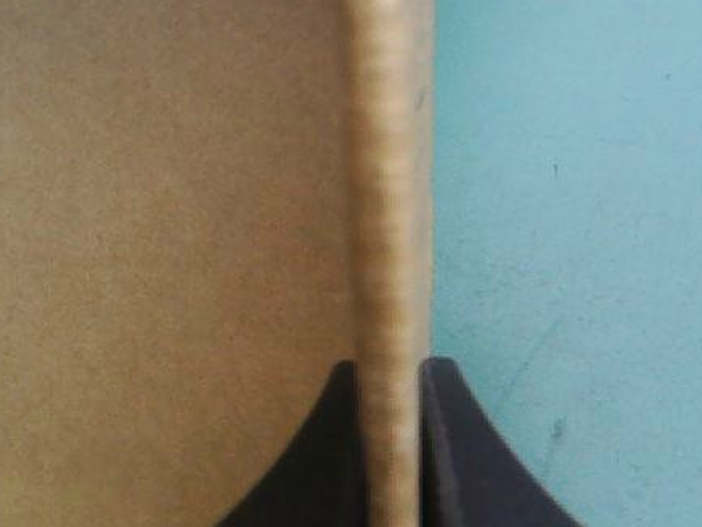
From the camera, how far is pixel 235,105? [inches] 5.9 inches
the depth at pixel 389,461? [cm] 9.5 centimetres
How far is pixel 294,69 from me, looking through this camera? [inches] 5.7 inches
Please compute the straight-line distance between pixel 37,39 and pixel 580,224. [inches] 13.3 inches
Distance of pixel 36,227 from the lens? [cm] 16.5 centimetres
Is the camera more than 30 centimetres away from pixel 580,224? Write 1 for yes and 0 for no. 1
